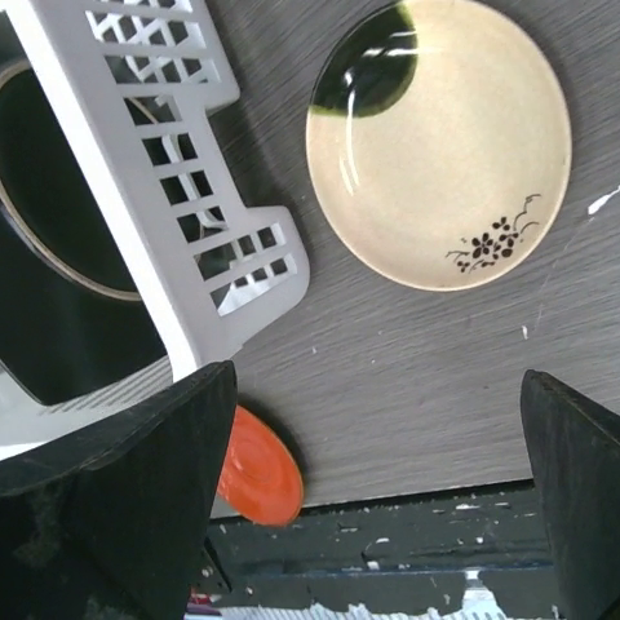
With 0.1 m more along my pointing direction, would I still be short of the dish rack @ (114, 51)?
yes
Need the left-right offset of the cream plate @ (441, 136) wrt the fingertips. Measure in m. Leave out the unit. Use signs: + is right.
0.033
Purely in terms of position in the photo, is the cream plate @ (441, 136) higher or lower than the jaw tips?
higher
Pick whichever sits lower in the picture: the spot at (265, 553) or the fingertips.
the spot at (265, 553)
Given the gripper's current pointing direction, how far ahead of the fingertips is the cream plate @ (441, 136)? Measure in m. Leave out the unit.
0.184
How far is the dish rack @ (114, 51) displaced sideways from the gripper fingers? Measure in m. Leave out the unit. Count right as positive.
-0.122
